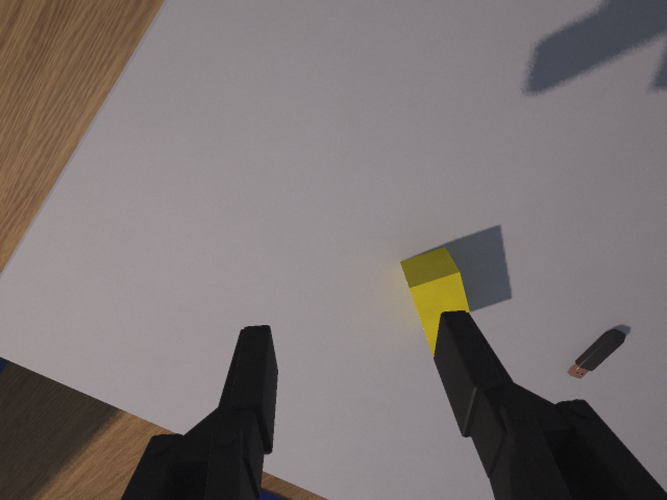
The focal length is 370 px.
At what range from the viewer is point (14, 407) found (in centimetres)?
125.8

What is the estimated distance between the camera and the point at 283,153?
0.217 metres

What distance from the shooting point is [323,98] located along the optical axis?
0.664ft

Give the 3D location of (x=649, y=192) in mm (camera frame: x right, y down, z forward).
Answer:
(202, -37, 239)

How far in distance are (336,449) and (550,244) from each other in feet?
0.905

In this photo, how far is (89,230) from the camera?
0.780 ft

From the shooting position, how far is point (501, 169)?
227 millimetres

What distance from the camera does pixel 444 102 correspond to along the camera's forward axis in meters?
0.206

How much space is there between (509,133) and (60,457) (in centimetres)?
185.8

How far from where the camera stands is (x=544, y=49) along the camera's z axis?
0.637 feet

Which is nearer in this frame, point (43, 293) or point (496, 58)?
point (496, 58)

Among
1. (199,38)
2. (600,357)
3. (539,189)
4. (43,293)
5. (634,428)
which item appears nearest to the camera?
(199,38)

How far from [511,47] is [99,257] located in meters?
0.276

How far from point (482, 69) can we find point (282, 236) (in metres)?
0.150

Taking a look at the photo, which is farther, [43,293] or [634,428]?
[634,428]

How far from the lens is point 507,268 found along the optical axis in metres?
0.266

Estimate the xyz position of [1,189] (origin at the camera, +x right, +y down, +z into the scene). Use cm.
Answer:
(-76.9, -14.1, 86.6)
